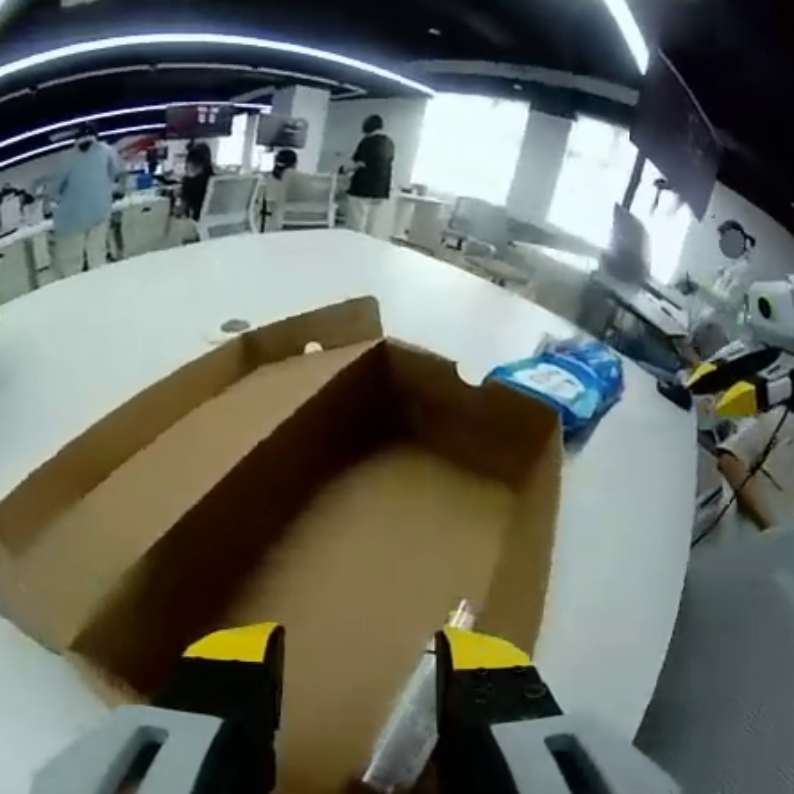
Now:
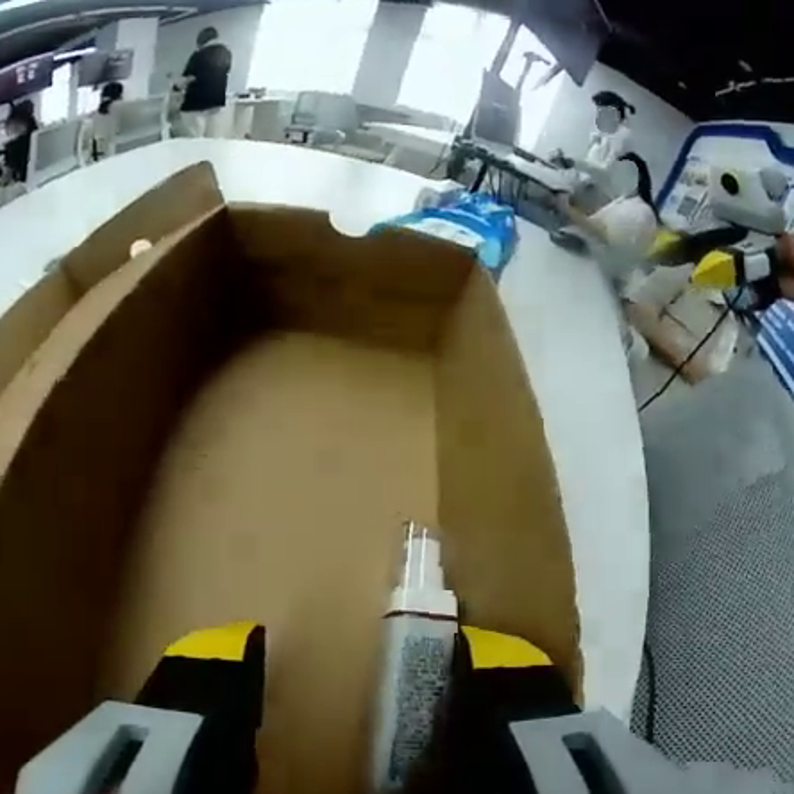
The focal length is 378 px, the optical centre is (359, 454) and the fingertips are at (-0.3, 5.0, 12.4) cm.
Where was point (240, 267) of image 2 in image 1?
[386, 388]
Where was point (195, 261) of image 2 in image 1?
[356, 379]
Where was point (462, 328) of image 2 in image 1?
[535, 471]
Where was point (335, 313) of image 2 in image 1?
[449, 440]
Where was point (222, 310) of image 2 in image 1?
[367, 416]
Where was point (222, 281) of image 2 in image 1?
[371, 396]
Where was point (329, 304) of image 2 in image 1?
[446, 432]
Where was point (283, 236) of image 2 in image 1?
[421, 373]
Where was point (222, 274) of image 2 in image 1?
[372, 391]
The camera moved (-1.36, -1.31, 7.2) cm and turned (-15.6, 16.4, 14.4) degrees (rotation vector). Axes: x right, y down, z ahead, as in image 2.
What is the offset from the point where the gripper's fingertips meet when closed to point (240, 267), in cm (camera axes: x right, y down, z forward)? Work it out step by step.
Match in image 1: (386, 388)
Lens distortion: too large to triangulate
Depth ~ 19.9 cm
Right of the camera ~ -7.2 cm
Down from the camera ~ -11.3 cm
Offset = (right, down, depth) - fingertips = (-7.2, -11.3, 19.9) - (-0.3, 5.0, 12.4) = (-6.9, -16.3, 7.5) cm
Between the fingers? no
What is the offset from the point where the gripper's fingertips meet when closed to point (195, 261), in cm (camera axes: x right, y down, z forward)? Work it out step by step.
Match in image 1: (356, 379)
Lens distortion: too large to triangulate
Depth ~ 16.1 cm
Right of the camera ~ -8.4 cm
Down from the camera ~ -9.8 cm
Offset = (right, down, depth) - fingertips = (-8.4, -9.8, 16.1) - (-0.3, 5.0, 12.4) = (-8.1, -14.8, 3.7) cm
Between the fingers? no
